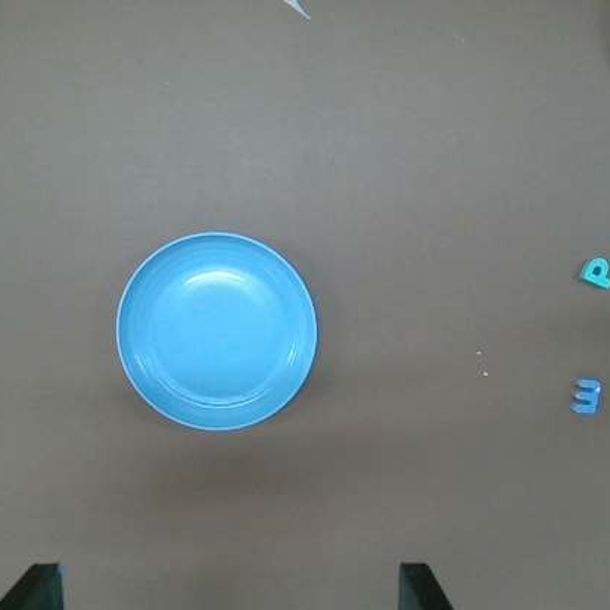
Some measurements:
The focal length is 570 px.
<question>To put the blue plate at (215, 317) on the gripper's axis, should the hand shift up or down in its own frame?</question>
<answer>up</answer>
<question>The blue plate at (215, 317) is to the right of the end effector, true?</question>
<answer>no</answer>
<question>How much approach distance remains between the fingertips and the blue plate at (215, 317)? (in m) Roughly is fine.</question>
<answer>0.42</answer>
